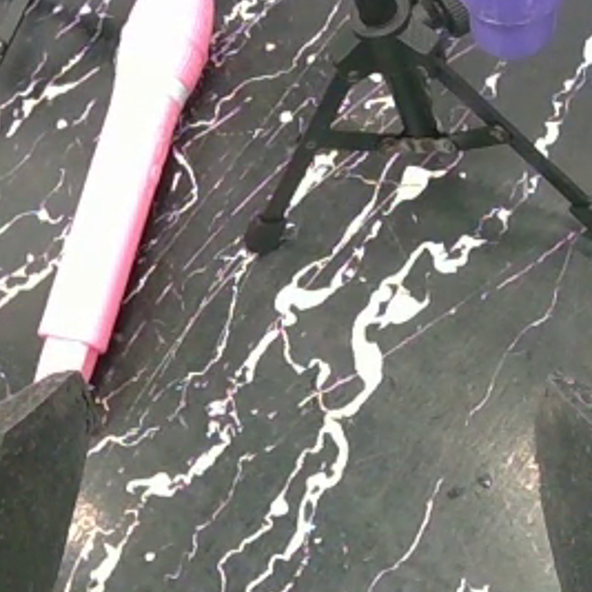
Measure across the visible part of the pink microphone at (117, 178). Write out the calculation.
Physical size ≈ 3.3 cm
Opposite edges: (89, 169), (154, 190)
Apparent size = √((154 - 89)² + (190 - 169)²) = 68 px
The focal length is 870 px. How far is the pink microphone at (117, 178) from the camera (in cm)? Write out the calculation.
Depth = focal length · physical size / apparent size = 870 · 3.3 / 68 = 42.2 cm
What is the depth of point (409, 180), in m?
0.40
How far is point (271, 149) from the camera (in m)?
0.43
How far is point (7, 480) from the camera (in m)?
0.11
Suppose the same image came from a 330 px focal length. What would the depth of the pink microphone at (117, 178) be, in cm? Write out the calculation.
Depth = focal length · physical size / apparent size = 330 · 3.3 / 68 = 16.0 cm
